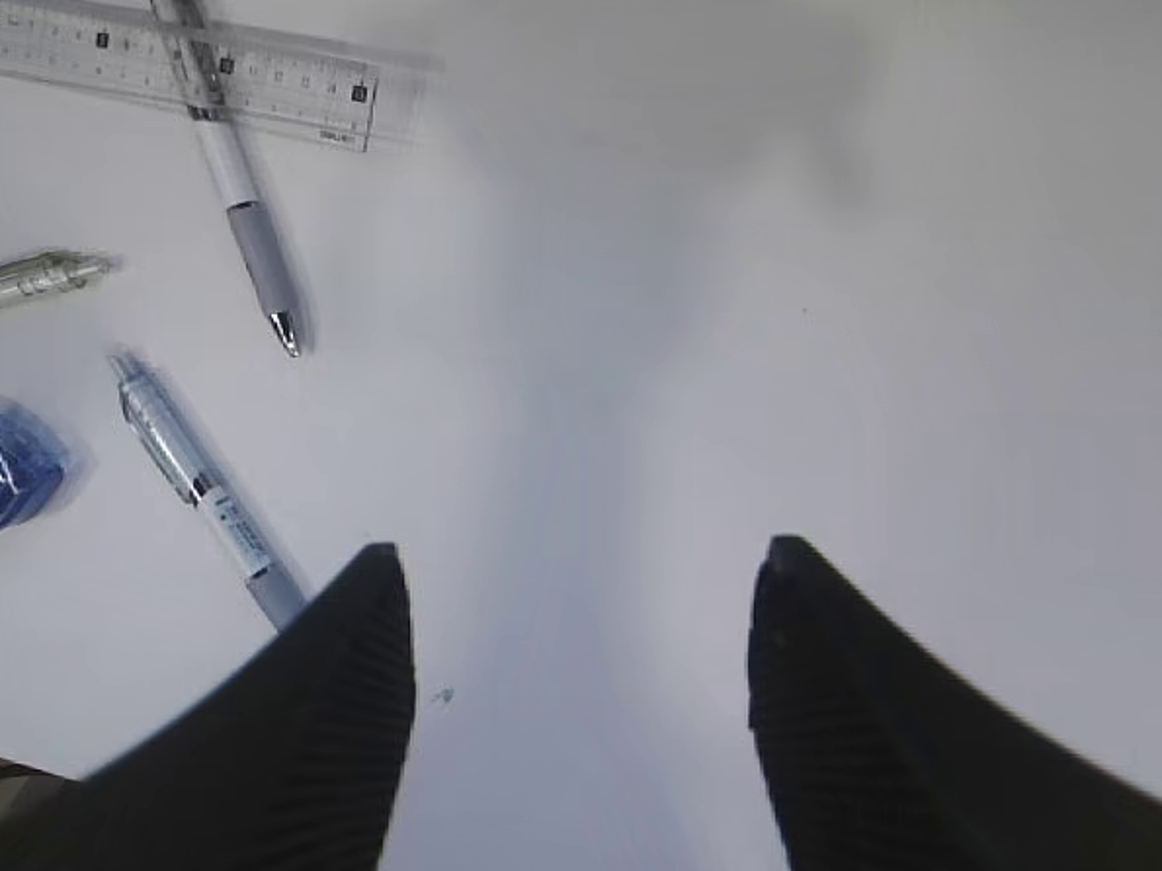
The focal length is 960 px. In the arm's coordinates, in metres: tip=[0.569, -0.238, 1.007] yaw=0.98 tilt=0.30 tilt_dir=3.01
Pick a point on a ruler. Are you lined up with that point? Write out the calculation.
Ruler: pixel (291, 84)
Spot straight below the gripper: (647, 345)
Gap right in the image ≈ -0.120 m
Gap up in the image ≈ 0.088 m
Image right, in the arm's axes = (cos(yaw), sin(yaw)) = (cos(0.98), sin(0.98)) = (0.557, 0.830)
Image up, in the arm's axes = (-sin(yaw), cos(yaw)) = (-0.830, 0.557)
Move = gap right × image right + gap up × image up = -0.120 × (0.557, 0.830) + 0.088 × (-0.830, 0.557) = (-0.140, -0.051) m
Target = tip + move = (0.569, -0.238) + (-0.140, -0.051) = (0.429, -0.289) m
Length of the move = √((-0.140)² + (-0.051)²) = 0.149 m
Lined up (within 0.02 m)? 0.149 ≥ 0.02, so no
